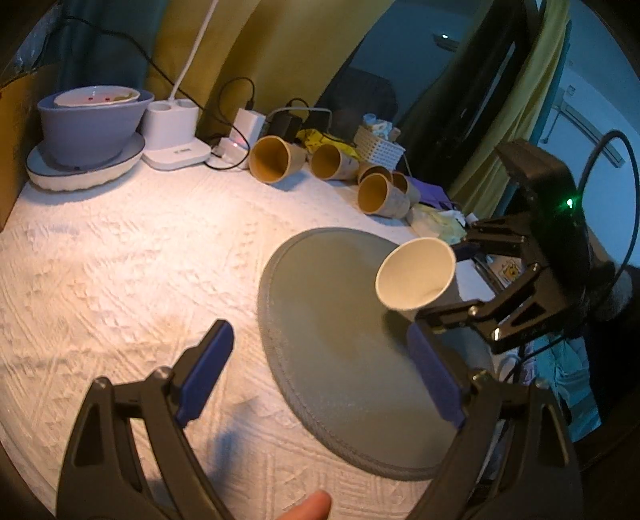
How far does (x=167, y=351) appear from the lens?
0.12m

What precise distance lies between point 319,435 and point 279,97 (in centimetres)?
47.9

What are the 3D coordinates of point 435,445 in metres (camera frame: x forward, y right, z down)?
(0.139, 0.096, 0.151)

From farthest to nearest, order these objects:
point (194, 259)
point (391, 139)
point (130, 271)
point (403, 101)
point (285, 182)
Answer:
point (403, 101), point (391, 139), point (285, 182), point (194, 259), point (130, 271)

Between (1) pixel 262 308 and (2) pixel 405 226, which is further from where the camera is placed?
(2) pixel 405 226

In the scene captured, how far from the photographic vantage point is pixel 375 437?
0.13 meters

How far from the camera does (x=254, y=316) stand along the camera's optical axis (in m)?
0.17

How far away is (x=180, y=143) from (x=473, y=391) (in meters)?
0.40

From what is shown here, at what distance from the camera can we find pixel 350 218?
1.232 feet

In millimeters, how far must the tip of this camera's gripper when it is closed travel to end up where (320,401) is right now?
59

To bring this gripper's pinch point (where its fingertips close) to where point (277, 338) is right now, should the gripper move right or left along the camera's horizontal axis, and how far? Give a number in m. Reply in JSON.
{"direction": "left", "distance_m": 0.029}

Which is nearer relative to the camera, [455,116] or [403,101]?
[403,101]

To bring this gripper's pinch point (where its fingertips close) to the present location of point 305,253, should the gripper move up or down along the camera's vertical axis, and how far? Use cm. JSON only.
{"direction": "up", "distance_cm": 4.2}

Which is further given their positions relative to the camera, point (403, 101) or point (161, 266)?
point (403, 101)

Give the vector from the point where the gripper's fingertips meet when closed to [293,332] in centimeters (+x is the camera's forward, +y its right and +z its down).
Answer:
(4.6, -1.8, 1.9)

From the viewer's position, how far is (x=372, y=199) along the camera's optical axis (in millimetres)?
420

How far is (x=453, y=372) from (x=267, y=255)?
19.2 centimetres

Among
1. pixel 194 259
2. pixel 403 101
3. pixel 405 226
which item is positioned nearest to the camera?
pixel 194 259

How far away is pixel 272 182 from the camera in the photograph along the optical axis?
34.1 cm

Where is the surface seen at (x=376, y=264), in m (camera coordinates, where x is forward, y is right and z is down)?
(0.301, 0.073, 0.006)

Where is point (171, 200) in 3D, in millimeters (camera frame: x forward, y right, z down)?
(223, -157, -63)

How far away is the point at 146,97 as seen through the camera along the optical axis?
0.660 feet

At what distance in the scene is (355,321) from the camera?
212mm

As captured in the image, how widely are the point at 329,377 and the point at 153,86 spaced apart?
414 millimetres

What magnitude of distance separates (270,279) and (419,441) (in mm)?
186

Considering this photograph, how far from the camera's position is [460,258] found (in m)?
0.21

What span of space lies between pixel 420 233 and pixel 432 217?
0.04 metres
